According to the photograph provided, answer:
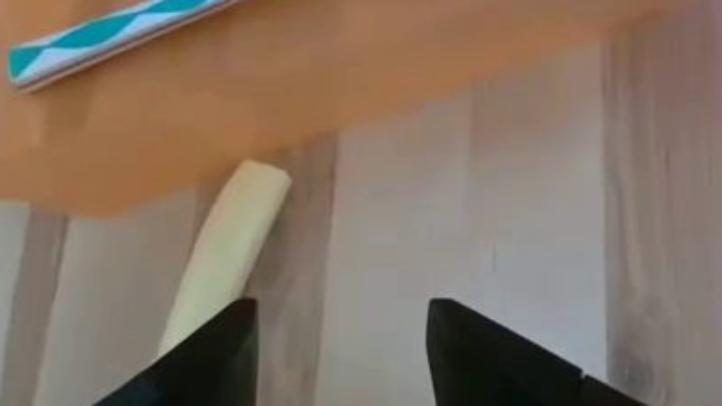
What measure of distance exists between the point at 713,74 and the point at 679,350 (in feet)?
0.299

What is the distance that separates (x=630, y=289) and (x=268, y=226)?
112 mm

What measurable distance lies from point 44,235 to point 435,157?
0.135 m

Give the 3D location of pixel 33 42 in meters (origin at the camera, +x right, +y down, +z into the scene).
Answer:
(-0.118, -0.058, 0.199)

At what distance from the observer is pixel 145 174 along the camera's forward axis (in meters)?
0.183

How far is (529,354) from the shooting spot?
0.270 feet

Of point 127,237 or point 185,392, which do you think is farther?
point 127,237

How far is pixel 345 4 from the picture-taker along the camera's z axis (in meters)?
0.209

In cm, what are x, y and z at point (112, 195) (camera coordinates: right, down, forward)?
(-8.2, -0.3, 18.4)

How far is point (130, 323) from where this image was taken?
17.9cm

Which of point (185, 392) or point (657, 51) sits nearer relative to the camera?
point (185, 392)

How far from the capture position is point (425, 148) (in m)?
0.198

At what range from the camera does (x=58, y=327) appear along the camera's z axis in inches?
7.01

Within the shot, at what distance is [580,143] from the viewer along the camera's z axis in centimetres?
19.8

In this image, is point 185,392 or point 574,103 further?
point 574,103

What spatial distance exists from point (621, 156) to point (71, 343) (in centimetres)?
18.7

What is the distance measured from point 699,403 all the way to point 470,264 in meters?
0.074

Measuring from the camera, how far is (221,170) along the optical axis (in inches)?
7.64

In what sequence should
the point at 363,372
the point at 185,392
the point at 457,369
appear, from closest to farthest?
the point at 185,392, the point at 457,369, the point at 363,372

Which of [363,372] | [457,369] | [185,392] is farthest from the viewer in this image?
[363,372]

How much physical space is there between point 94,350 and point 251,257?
60mm

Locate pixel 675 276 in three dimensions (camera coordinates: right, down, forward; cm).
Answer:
(9.4, 2.3, 18.6)

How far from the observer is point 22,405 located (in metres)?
0.171
